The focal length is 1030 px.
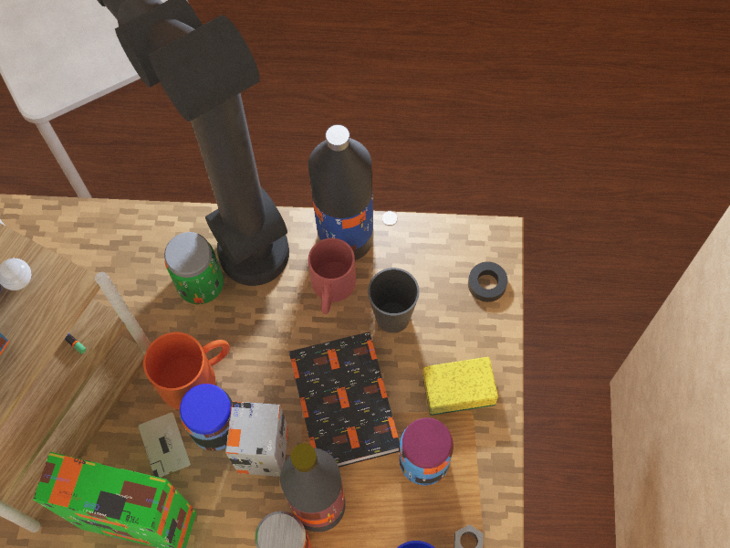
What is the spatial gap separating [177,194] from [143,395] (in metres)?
1.184

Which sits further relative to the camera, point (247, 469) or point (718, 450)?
point (718, 450)

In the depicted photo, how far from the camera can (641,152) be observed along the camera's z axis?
2661 mm

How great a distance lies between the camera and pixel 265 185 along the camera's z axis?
104.03 inches

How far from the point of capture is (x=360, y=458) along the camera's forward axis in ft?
4.827

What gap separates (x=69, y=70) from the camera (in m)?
2.243

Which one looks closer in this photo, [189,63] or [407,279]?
[189,63]

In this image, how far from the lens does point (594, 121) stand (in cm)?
270.1

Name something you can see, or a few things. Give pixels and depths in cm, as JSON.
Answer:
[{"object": "mug", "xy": [180, 364], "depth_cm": 154.3}]

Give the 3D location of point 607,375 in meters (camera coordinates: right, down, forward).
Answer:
(0.573, 0.241, 2.426)

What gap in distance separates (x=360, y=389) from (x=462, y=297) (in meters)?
0.221

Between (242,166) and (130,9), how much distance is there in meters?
0.245

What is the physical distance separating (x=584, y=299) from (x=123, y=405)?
4.376 feet

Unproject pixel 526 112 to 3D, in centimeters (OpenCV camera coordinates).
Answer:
(42.6, -42.6, 271.5)

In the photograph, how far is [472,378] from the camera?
148.9cm

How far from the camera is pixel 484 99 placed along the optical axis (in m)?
2.734

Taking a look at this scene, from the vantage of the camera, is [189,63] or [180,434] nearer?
[189,63]

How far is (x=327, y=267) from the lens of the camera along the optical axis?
1.602 m
